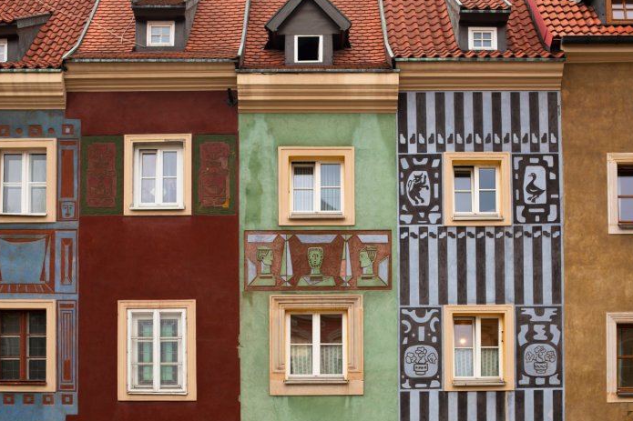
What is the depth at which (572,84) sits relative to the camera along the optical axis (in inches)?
644

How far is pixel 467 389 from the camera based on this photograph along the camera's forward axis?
1573cm

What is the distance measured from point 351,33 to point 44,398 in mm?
8893

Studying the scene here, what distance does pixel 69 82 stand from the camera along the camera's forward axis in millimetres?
16329

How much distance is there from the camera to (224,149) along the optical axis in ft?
53.2

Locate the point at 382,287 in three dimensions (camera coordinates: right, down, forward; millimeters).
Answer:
(1163, 1372, 15879)

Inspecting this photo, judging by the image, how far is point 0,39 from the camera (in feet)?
56.3

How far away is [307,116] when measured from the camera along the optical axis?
1632 cm

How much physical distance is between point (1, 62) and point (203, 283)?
5.86 m

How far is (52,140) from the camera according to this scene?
53.5 ft

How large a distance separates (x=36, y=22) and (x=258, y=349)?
774 centimetres

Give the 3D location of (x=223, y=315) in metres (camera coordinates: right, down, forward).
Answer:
(-1.64, 1.85, 15.86)

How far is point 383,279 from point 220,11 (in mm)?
6428

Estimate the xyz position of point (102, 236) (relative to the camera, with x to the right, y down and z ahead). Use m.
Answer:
(-3.84, 0.47, 16.07)

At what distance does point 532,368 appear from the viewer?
51.9 ft

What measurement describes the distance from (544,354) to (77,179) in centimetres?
892

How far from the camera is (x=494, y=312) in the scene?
52.1 feet

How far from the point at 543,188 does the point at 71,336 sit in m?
8.84
